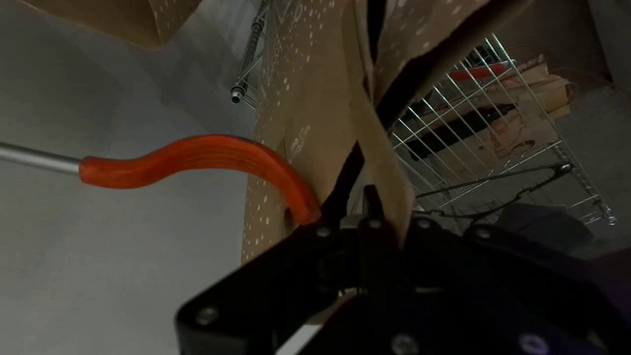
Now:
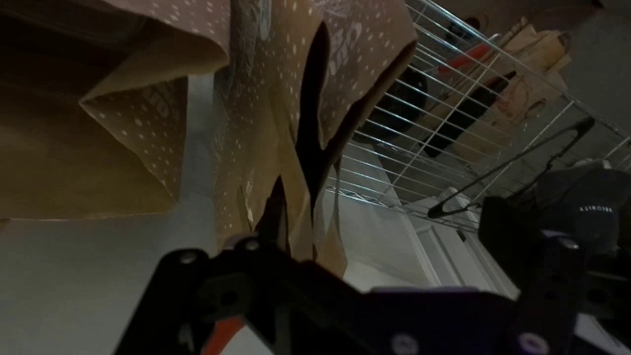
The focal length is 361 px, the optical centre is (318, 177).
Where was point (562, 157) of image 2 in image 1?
[532, 192]
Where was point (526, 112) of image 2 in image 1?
[513, 147]
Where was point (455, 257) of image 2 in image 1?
hidden
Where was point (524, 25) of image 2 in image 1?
[540, 62]
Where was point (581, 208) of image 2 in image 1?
hidden
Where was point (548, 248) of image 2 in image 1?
on the gripper
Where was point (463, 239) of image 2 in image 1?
hidden
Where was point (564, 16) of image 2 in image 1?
[575, 80]
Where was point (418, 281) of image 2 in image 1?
hidden
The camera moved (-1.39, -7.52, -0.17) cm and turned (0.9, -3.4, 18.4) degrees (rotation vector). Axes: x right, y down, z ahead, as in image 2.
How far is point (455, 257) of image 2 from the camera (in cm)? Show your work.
In image 1: hidden, so can't triangulate
Depth ~ 185.6 cm
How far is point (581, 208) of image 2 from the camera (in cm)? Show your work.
In image 1: hidden, so can't triangulate
Depth ~ 84.9 cm
